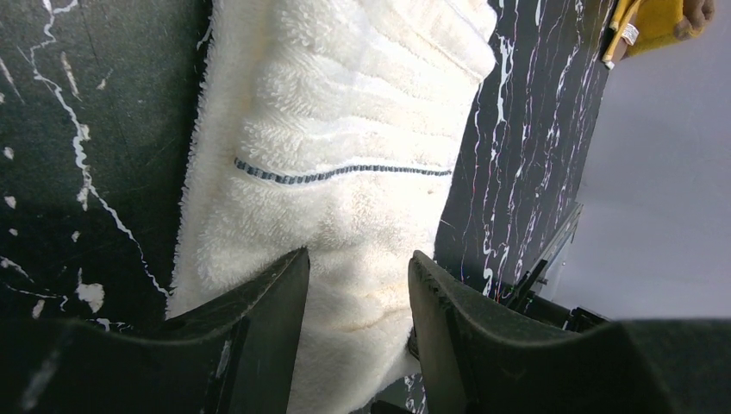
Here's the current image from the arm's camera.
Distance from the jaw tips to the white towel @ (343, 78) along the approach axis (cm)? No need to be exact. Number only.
3
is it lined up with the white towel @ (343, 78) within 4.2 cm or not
nope
